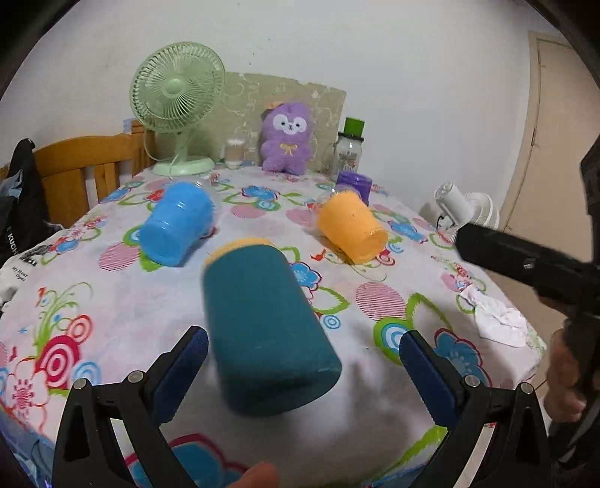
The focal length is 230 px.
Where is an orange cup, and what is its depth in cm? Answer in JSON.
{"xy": [344, 219], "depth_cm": 25.2}
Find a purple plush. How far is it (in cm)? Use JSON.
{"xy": [286, 149], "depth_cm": 54.1}
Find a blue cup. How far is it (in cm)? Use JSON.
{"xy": [180, 219], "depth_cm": 19.1}
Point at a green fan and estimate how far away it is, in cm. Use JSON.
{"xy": [178, 83], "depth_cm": 30.3}
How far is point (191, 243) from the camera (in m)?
0.21
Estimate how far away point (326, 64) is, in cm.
49.5
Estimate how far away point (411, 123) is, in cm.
64.9
